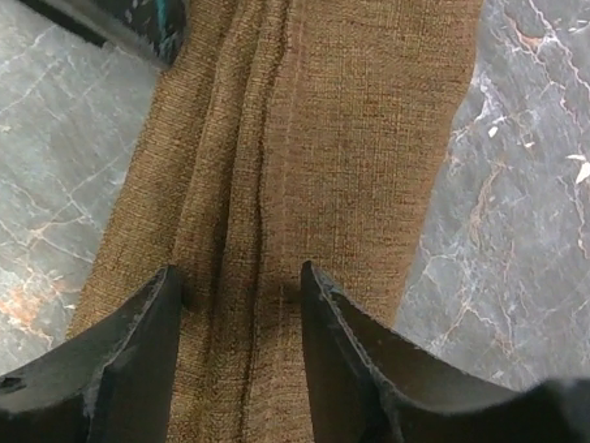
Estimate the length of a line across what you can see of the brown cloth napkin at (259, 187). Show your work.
Physical size ≈ 8.6 cm
Endpoints: (137, 147), (417, 240)
Size in the image = sqrt((417 - 137)^2 + (240 - 147)^2) = 295 px
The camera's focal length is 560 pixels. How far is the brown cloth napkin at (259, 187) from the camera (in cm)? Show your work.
Distance = focal length * physical size / size in the image = 560 * 8.6 / 295 = 16.3 cm
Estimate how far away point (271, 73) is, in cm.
14.9
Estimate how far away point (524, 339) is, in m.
0.213
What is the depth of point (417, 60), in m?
0.160
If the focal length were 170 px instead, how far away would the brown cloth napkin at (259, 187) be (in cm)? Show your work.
Distance = focal length * physical size / size in the image = 170 * 8.6 / 295 = 5.0 cm
